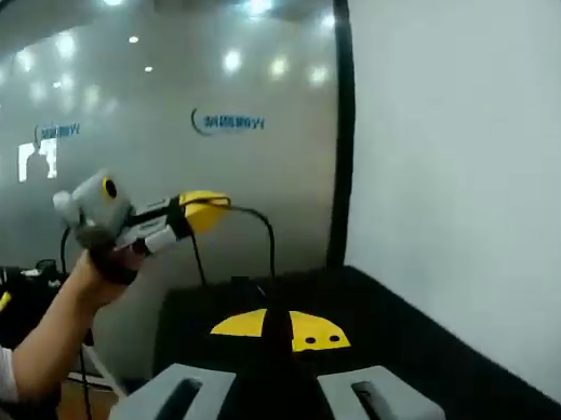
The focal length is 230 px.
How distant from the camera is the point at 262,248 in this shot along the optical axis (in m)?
0.86

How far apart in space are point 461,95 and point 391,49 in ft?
1.08

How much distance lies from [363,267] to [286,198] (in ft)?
1.29

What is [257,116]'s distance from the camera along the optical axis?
0.74 meters

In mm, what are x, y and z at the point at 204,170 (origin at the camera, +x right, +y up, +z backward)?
(-256, 135, -734)

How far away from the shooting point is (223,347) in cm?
7.4

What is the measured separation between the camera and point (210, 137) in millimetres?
714

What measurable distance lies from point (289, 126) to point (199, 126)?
1.040ft

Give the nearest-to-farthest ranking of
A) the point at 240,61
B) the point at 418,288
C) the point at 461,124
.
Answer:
the point at 461,124 < the point at 418,288 < the point at 240,61

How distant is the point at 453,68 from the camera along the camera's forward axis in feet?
1.25

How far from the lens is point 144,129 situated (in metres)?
0.63

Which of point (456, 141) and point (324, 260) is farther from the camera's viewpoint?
point (324, 260)

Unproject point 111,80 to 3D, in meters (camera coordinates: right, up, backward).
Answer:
(-0.593, 0.453, -0.537)

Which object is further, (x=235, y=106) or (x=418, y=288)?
(x=235, y=106)

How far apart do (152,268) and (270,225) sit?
18.52 inches

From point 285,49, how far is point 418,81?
0.49 meters

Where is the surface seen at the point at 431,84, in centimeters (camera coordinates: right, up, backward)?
(42.7, 35.6, -46.8)

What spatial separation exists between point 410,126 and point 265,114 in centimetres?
48.6

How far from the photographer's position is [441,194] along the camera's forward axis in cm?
50.0

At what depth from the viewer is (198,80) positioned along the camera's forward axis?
649mm

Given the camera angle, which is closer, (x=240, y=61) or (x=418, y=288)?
(x=418, y=288)

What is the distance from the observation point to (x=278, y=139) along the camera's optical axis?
787 millimetres

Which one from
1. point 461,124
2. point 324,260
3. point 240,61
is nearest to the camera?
point 461,124
